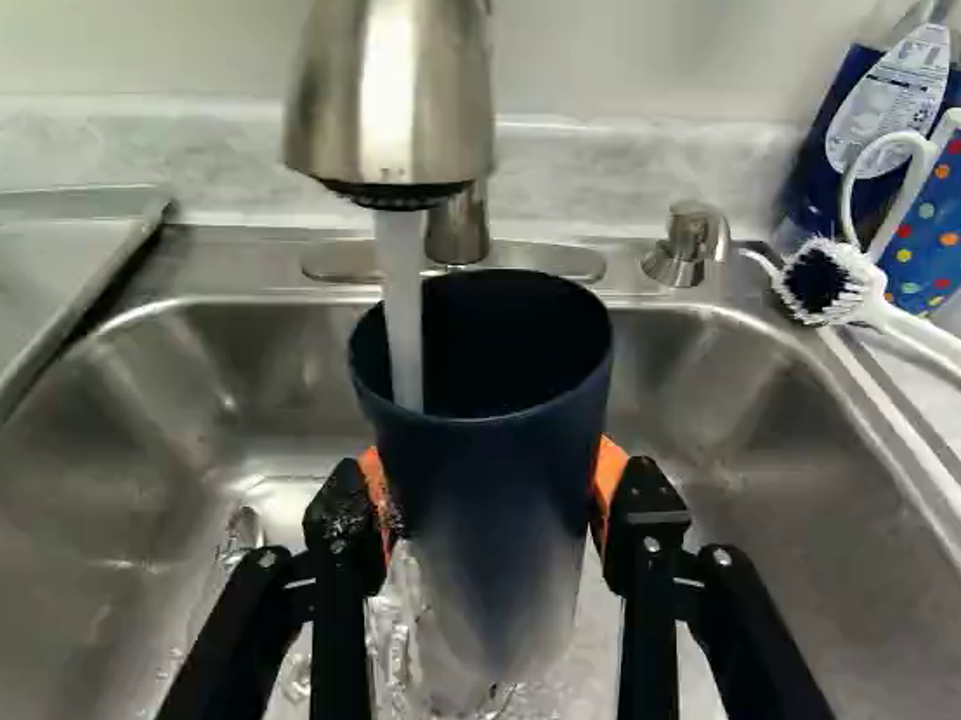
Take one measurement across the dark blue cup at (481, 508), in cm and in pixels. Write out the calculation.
True size: about 16.0 cm
Opposite edges: (481, 271), (481, 674)
Size in the image = 674 - 271 = 403 px
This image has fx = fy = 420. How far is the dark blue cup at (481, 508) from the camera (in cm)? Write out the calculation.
Depth = focal length * true size / size in the image = 420 * 16.0 / 403 = 16.7 cm
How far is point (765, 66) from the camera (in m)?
0.353
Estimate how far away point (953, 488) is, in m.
0.237
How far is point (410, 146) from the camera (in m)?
0.087
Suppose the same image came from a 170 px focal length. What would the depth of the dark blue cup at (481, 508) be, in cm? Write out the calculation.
Depth = focal length * true size / size in the image = 170 * 16.0 / 403 = 6.7 cm
